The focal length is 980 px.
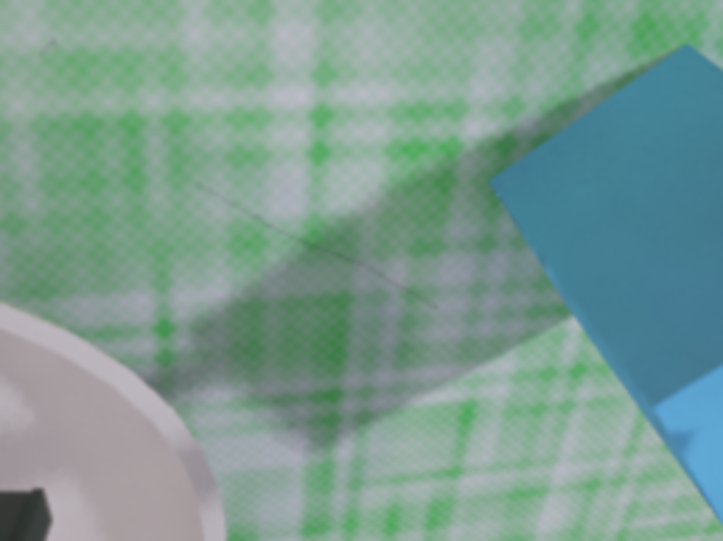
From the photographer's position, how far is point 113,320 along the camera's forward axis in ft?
0.441

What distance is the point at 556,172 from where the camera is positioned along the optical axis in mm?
132

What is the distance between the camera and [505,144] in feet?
0.445

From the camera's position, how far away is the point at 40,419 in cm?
13.5

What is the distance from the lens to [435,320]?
0.150 meters

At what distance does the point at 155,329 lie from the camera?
0.137m

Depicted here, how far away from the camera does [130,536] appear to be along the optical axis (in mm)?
143
